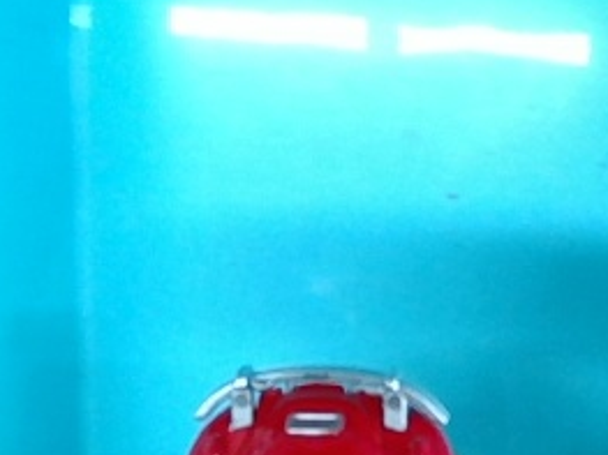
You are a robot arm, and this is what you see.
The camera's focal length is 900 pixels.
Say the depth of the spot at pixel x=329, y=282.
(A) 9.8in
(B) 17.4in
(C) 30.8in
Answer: A
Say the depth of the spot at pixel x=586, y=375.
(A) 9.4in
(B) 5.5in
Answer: A
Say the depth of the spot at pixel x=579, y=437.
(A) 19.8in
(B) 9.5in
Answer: B
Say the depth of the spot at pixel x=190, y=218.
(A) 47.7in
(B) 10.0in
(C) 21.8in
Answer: B
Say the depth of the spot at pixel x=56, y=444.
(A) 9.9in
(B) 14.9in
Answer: A
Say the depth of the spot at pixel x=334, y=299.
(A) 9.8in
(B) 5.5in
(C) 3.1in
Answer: A
